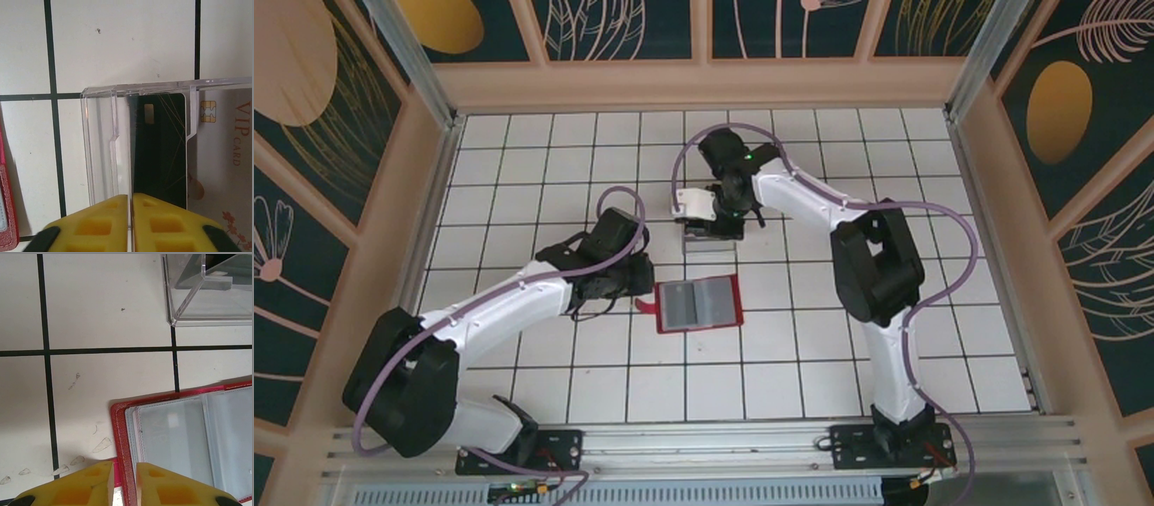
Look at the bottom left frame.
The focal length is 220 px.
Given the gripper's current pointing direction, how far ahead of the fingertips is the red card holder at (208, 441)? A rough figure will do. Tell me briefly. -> Around 8 centimeters to go.
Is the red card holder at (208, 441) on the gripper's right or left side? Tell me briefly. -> Right, judging by the image.
